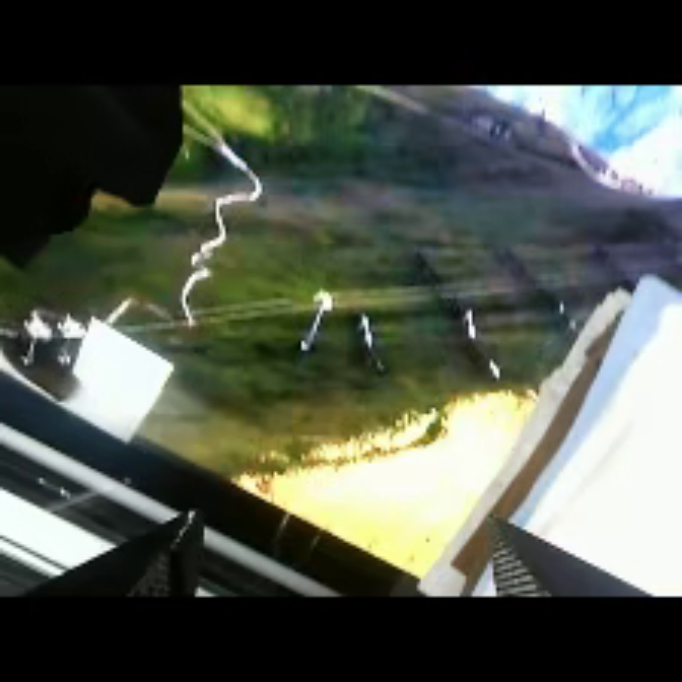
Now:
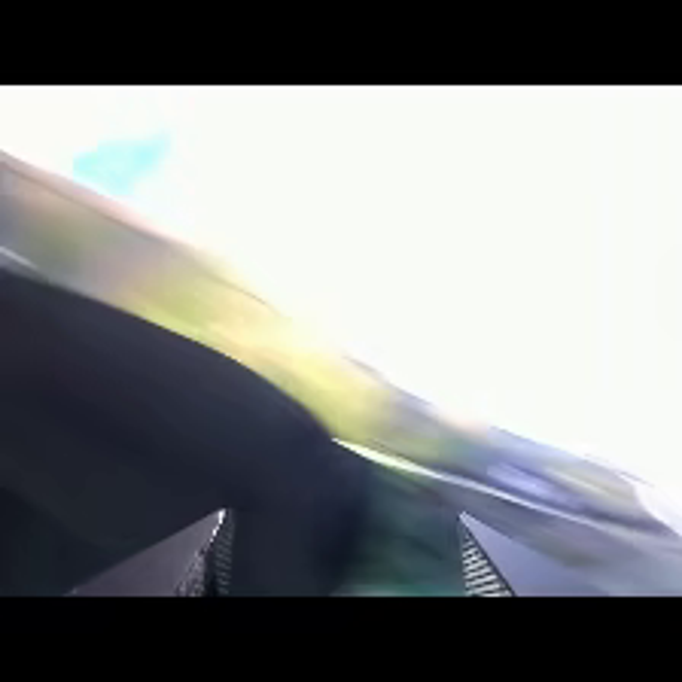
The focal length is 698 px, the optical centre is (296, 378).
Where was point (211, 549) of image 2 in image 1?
on the gripper
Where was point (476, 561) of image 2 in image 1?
on the gripper
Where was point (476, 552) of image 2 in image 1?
on the gripper
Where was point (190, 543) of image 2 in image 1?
on the gripper
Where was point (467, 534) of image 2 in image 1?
on the gripper
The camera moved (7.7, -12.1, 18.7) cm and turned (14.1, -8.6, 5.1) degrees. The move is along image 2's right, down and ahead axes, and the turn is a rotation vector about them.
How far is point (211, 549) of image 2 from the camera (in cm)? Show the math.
Same point in image 1: it moves with the camera, so can't triangulate
Estimated depth: about 14.5 cm
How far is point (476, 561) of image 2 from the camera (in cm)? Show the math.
Same point in image 1: it moves with the camera, so can't triangulate
Estimated depth: about 14.6 cm
